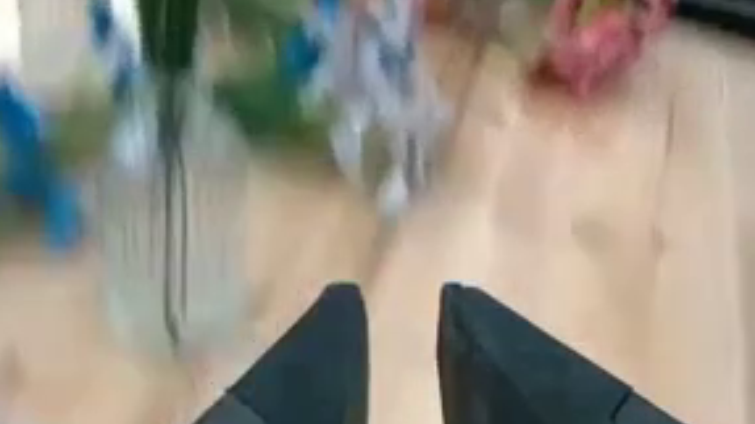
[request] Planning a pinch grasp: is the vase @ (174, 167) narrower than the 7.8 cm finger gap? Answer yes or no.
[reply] yes
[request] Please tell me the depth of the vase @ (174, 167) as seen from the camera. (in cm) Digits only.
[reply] 32.3
